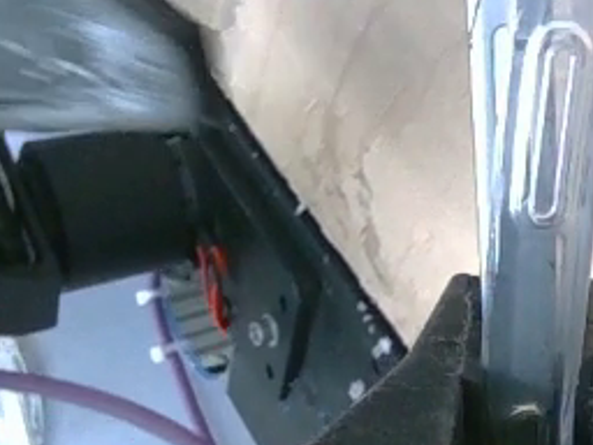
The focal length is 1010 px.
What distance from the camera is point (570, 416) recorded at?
98 mm

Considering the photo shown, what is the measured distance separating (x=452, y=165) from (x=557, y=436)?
7.67 inches

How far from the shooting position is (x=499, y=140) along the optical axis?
9.0 cm

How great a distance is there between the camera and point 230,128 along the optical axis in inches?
16.70

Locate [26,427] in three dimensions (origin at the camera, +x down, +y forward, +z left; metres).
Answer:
(0.163, 0.881, 0.207)

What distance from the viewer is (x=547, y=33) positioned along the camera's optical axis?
0.084 meters

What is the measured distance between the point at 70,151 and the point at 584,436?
1.134ft

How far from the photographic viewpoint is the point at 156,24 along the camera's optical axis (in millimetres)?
134

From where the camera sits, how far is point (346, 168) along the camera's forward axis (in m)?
0.348

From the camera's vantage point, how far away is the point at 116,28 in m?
0.135

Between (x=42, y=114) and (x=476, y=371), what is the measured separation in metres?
0.074

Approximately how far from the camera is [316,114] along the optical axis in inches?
14.11

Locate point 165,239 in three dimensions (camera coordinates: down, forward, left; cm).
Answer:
(0.7, 43.1, 5.0)

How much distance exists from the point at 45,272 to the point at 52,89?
263 mm

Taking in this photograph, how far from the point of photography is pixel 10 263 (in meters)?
0.392

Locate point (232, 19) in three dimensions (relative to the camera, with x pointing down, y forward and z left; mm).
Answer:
(-78, 403, 23)

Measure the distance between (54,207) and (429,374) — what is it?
324 mm
